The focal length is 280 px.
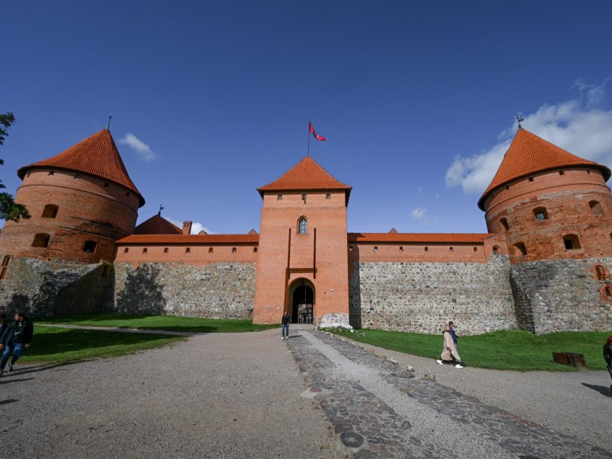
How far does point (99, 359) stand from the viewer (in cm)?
776

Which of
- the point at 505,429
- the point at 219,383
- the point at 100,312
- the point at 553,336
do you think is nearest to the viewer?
the point at 505,429

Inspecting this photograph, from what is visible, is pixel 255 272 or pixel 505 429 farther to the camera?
pixel 255 272

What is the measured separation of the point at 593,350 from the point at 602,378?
655cm

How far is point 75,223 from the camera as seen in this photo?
2092cm

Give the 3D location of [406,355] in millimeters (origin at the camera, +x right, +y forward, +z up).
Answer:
(3599, 9664, -4481)

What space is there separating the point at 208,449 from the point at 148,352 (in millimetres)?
6984

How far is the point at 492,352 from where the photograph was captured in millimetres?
11263

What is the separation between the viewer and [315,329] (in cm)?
1526

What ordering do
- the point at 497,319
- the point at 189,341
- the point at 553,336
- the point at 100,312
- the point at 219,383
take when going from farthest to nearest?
the point at 100,312 → the point at 497,319 → the point at 553,336 → the point at 189,341 → the point at 219,383

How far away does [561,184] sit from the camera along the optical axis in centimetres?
1708

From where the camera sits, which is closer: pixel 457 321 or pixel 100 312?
pixel 457 321

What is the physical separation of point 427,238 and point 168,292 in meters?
19.2

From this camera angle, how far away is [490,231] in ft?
69.2

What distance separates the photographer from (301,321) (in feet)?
64.3

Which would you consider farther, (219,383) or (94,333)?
(94,333)

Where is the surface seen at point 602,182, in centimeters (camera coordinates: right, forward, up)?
(1939, 1710, 301)

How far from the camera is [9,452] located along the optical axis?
3006mm

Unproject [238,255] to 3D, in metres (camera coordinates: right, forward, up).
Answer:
(-4.96, 20.97, -1.99)

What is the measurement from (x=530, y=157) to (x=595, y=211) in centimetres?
524

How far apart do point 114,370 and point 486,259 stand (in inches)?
827

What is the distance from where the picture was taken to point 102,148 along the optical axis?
2469 centimetres

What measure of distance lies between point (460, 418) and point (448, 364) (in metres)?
5.01
